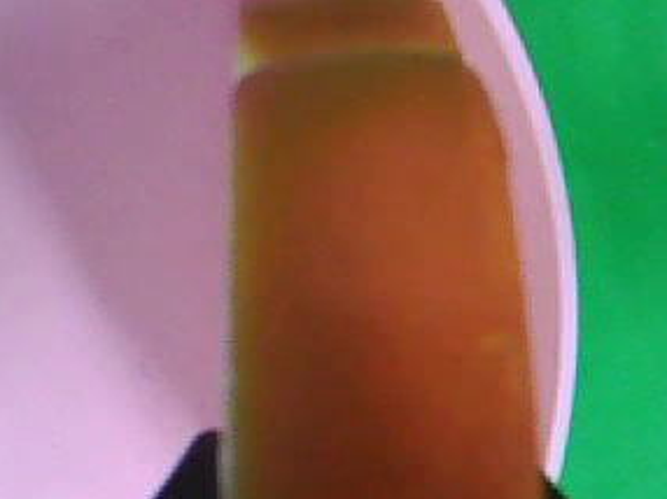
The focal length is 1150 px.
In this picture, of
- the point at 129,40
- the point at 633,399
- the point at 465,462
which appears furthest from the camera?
the point at 633,399

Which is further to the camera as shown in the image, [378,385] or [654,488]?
[654,488]

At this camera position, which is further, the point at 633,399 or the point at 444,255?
the point at 633,399

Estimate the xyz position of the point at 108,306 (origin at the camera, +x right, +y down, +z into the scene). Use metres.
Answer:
(-0.037, 0.009, 0.192)

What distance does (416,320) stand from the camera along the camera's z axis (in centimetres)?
7.2

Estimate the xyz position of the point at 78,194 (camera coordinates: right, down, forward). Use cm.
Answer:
(-4.1, -0.9, 18.6)

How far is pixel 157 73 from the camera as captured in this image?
0.187 metres

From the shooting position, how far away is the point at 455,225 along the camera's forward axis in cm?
7.4

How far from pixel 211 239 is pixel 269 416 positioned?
128mm

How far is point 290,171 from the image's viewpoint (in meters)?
0.076

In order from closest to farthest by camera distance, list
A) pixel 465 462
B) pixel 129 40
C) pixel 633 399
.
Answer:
pixel 465 462, pixel 129 40, pixel 633 399

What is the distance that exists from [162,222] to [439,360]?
126 millimetres

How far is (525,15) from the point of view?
219 mm

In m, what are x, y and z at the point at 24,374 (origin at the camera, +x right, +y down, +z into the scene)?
(-0.050, 0.020, 0.188)

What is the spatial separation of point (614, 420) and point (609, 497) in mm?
18

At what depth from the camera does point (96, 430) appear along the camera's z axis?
0.641 ft

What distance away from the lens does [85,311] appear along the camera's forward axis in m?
0.190

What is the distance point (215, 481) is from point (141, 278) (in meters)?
0.093

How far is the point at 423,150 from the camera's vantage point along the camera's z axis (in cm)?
7.5

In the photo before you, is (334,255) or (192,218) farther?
(192,218)

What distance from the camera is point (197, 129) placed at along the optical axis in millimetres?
192
